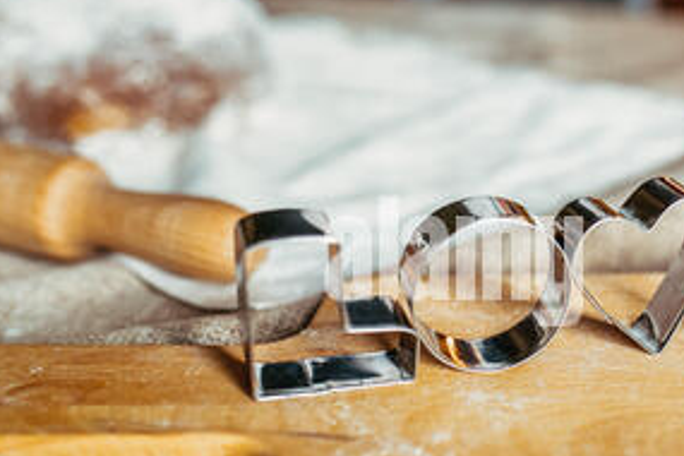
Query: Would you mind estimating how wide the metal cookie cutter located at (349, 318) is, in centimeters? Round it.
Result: 5 cm
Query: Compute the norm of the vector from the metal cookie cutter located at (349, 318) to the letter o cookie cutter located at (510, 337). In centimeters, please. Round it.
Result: 6 cm
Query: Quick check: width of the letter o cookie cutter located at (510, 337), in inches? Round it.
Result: 2 in
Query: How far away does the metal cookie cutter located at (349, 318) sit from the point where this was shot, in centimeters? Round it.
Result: 40 cm
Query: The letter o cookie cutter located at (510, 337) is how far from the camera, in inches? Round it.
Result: 17 in
